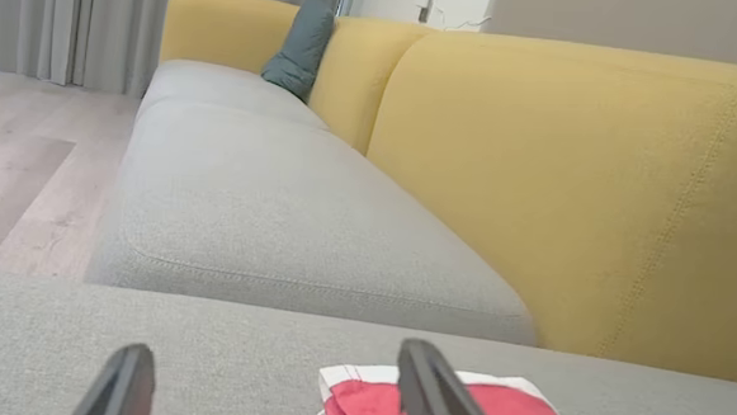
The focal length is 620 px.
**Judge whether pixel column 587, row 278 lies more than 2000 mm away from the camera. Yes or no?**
No

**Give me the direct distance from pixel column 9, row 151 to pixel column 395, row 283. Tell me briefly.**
Measured in 3D, the distance from pixel column 9, row 151 to pixel column 395, row 283 is 1763 mm.

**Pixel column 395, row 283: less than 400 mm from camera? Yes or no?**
No

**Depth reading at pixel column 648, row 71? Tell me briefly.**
The range from the camera to pixel column 648, row 71 is 891 mm.

